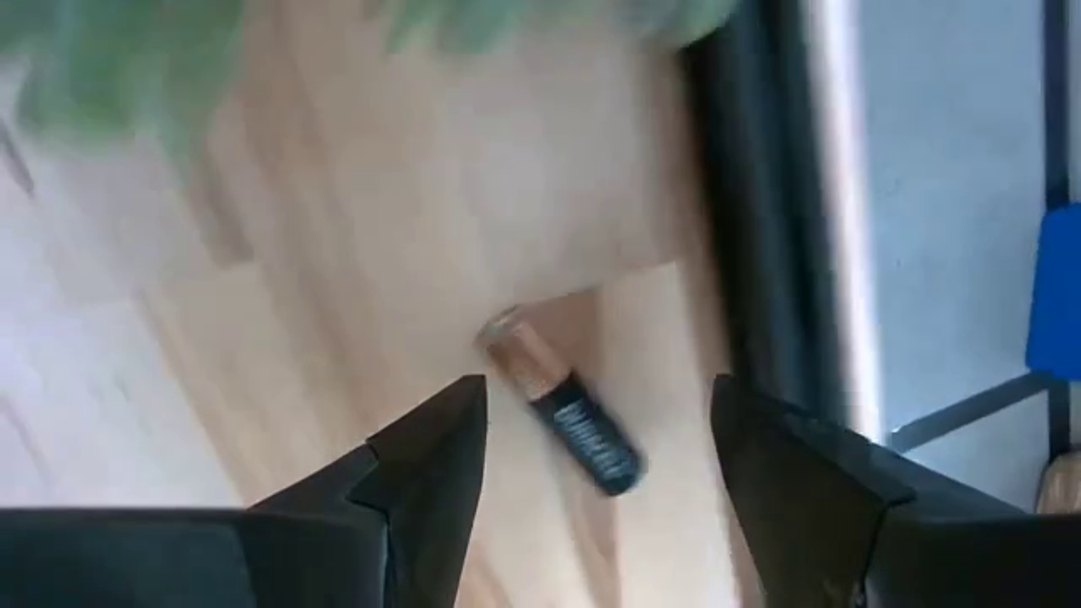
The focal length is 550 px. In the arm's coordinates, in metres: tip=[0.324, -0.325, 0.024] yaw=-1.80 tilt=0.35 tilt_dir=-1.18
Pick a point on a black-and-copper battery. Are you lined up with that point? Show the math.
Black-and-copper battery: pixel (571, 414)
Going straight down, the gripper lands at: (556, 362)
Offset right in the picture ≈ 0.004 m
Offset up in the picture ≈ -0.014 m
Picture right, in the arm's axes = (cos(yaw), sin(yaw)) = (cos(-1.80), sin(-1.80)) = (-0.227, -0.974)
Picture up, in the arm's axes = (-sin(yaw), cos(yaw)) = (0.974, -0.227)
Move = offset right × picture right + offset up × picture up = 0.004 × (-0.227, -0.974) + (-0.014) × (0.974, -0.227) = (-0.015, -0.001) m
New position = tip + move = (0.324, -0.325) + (-0.015, -0.001) = (0.309, -0.326) m
Distance to move = √((-0.015)² + (-0.001)²) = 0.015 m
Lined up (within 0.02 m)? 0.015 < 0.02, so yes
